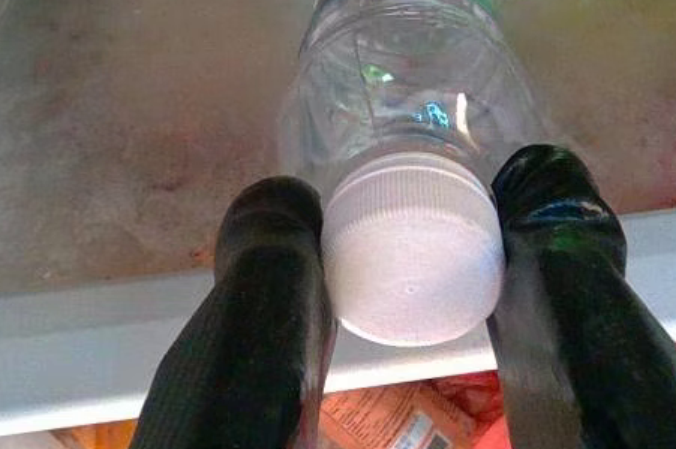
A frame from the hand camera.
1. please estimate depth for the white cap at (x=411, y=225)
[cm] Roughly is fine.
9 centimetres
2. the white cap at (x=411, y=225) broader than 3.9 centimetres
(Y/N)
N
